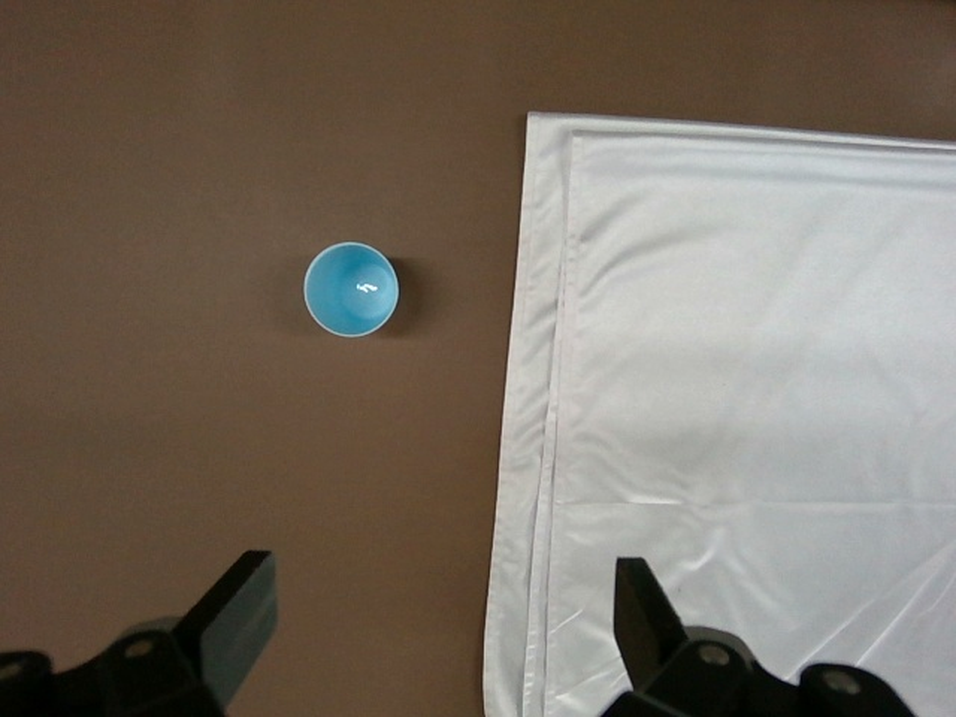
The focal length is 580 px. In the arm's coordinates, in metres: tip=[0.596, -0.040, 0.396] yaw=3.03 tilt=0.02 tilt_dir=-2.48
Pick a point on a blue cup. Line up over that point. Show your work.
Blue cup: at (350, 287)
Going straight down, the gripper lands at: (468, 397)
Error right in the image ≈ -0.111 m
Error up in the image ≈ 0.107 m
Image right, in the arm's axes = (cos(yaw), sin(yaw)) = (cos(3.03), sin(3.03)) = (-0.994, 0.111)
Image up, in the arm's axes = (-sin(yaw), cos(yaw)) = (-0.111, -0.994)
Move = error right × image right + error up × image up = -0.111 × (-0.994, 0.111) + 0.107 × (-0.111, -0.994) = (0.098, -0.119) m
Target = tip + move = (0.596, -0.040) + (0.098, -0.119) = (0.694, -0.159) m
Distance to move = √(0.098² + (-0.119)²) = 0.154 m
Lined up already (within 0.02 m)? 0.154 ≥ 0.02, so no
